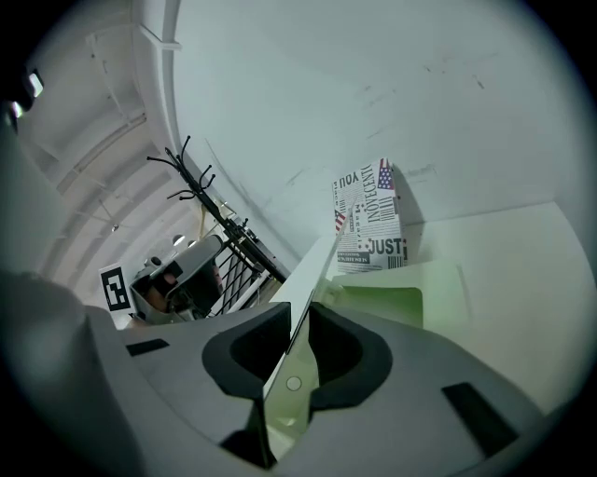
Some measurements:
The spot at (331, 108) vs the spot at (267, 287), which is nearer the lens? Answer: spot at (331, 108)
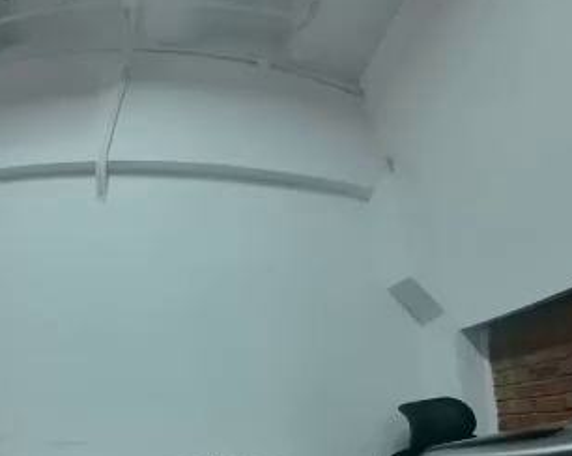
The spot at (290, 266) vs the spot at (372, 243), which is nearer the lens? Answer: spot at (290, 266)
